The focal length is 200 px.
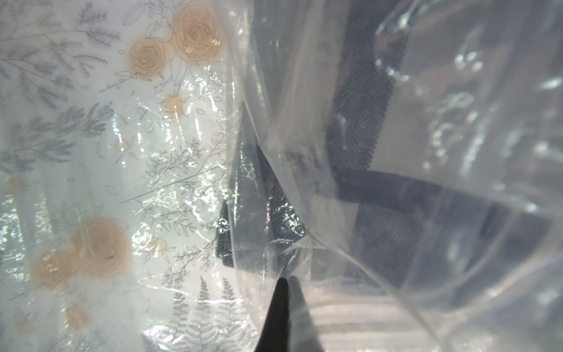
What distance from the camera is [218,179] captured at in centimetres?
15.4

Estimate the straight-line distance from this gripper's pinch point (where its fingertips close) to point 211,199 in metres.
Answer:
0.089

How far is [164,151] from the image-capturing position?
0.503 feet

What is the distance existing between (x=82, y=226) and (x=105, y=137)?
0.224 ft

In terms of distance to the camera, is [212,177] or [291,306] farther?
[212,177]

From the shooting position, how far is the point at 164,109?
0.152 meters

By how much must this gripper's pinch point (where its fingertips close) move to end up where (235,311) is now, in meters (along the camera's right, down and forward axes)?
(-0.039, 0.053, 0.064)

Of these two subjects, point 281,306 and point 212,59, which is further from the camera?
point 212,59

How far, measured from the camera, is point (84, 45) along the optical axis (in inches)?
5.89

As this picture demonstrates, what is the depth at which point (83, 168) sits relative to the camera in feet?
0.505

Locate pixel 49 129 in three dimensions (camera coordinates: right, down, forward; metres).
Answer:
(-0.182, -0.032, 0.153)

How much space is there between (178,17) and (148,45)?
3.0 cm

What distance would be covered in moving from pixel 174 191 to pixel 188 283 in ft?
0.230

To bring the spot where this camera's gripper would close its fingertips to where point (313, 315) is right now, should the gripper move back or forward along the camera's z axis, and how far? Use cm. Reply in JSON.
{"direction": "forward", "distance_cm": 6.0}

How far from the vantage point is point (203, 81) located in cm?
15.0

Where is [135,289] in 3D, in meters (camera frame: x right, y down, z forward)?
(-0.120, 0.087, 0.159)

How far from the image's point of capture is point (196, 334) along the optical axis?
160 mm

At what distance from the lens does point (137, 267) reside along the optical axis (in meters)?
0.158

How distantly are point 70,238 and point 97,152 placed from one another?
6.9cm

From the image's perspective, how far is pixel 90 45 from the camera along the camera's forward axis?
150 millimetres

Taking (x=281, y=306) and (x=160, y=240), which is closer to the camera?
(x=281, y=306)

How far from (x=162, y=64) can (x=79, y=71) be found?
6.3 cm

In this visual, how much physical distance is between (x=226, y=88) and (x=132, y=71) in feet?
0.238

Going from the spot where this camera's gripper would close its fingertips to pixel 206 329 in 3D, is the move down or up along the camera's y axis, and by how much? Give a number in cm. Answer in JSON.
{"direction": "down", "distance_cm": 6.7}

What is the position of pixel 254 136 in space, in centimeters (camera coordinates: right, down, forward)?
(-2.3, -2.8, 15.3)
